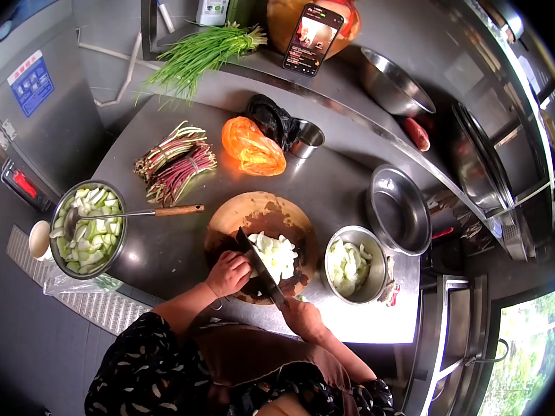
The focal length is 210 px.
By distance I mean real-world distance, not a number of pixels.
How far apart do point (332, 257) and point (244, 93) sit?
67.7 centimetres

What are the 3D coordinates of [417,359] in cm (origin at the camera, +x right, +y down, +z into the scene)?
(91.6, 92.9, 86.3)

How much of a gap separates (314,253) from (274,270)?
154 mm

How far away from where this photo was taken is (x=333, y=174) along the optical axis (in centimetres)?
85.9

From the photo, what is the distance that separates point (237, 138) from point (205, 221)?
0.955ft

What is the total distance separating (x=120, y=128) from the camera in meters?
0.818

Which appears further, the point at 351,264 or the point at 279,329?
the point at 351,264

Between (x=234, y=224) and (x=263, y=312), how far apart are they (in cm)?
26.6

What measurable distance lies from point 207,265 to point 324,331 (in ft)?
1.097

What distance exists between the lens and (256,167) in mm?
734

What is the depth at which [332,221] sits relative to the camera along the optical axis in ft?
2.502

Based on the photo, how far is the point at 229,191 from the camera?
665 mm

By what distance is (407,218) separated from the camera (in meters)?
0.889

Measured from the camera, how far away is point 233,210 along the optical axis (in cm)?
60.6

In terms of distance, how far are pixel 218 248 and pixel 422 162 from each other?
0.583m

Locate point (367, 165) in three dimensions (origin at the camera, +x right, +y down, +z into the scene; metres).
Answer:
(0.437, -0.210, 0.956)

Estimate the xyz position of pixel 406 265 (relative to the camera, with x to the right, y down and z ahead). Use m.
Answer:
(0.597, 0.252, 0.817)

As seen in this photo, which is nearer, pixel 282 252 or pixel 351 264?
pixel 282 252

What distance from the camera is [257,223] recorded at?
24.26 inches

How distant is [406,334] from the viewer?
0.687 meters
